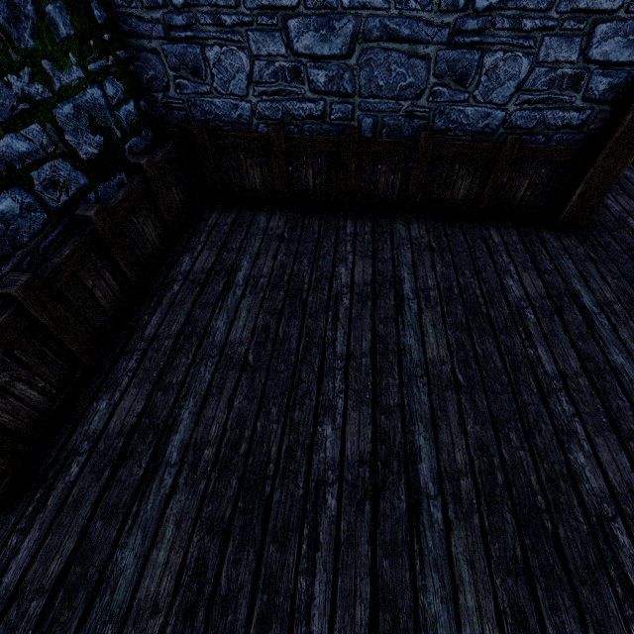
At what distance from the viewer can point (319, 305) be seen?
3549 mm

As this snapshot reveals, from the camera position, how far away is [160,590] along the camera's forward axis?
201cm

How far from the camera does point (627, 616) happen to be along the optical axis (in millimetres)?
1926

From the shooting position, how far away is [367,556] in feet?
6.94

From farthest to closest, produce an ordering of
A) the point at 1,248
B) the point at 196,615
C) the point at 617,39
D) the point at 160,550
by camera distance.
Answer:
the point at 617,39, the point at 1,248, the point at 160,550, the point at 196,615

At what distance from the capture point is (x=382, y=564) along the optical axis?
2.09 meters

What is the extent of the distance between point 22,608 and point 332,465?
6.91 ft

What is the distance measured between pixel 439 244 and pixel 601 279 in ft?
6.25

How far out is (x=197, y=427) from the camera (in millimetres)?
2674

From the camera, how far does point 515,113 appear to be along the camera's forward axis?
3.64 metres

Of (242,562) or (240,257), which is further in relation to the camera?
(240,257)

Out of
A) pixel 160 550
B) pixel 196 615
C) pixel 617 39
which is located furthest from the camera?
pixel 617 39

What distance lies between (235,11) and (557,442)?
505cm

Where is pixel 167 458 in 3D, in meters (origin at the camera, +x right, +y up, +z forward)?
(-1.18, -1.12, 2.52)

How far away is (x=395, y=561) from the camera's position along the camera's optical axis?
6.88 ft

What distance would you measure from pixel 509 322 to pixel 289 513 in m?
2.85

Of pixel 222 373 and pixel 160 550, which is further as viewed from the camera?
pixel 222 373

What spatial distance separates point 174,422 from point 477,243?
417 centimetres

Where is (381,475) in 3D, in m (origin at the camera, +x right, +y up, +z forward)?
(0.50, -1.22, 2.43)

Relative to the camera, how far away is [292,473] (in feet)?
8.02

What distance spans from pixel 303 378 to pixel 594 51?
4357 mm

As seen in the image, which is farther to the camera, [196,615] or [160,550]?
[160,550]

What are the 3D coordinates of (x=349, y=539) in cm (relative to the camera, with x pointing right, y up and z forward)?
(22, -153, 217)
